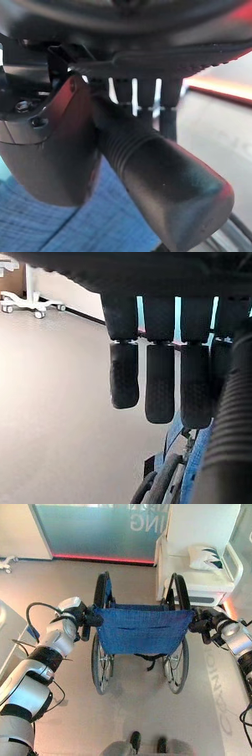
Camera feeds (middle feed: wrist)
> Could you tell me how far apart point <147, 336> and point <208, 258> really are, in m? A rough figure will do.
0.07 m.
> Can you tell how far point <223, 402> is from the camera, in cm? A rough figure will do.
6 cm.
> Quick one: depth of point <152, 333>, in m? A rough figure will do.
0.12 m.
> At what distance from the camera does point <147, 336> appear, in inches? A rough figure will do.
5 in.
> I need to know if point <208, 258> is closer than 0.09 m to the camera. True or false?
True.
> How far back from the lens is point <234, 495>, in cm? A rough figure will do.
4 cm.
